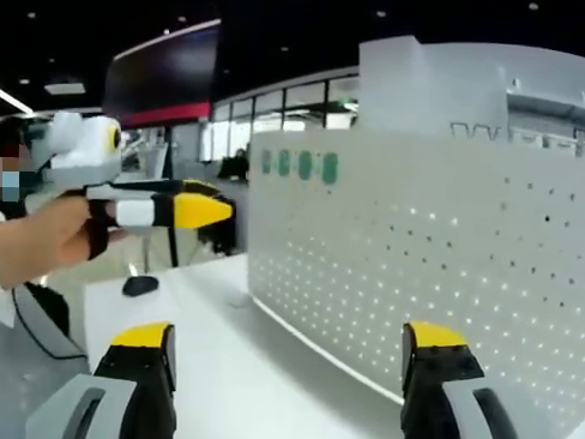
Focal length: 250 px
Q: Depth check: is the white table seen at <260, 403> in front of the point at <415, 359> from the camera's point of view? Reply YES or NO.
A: NO
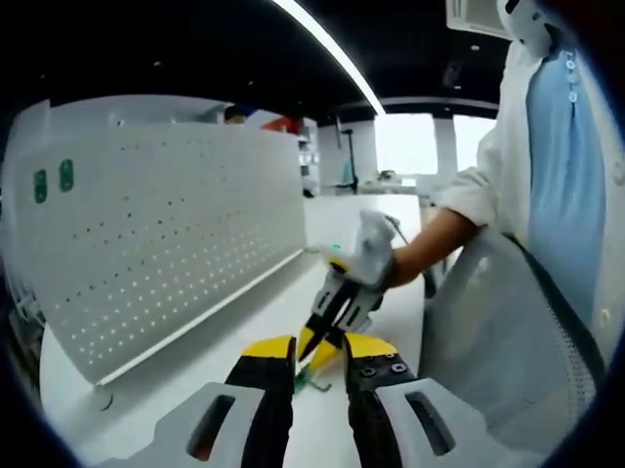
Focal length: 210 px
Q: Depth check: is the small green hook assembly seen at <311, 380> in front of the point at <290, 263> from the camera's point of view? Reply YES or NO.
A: YES
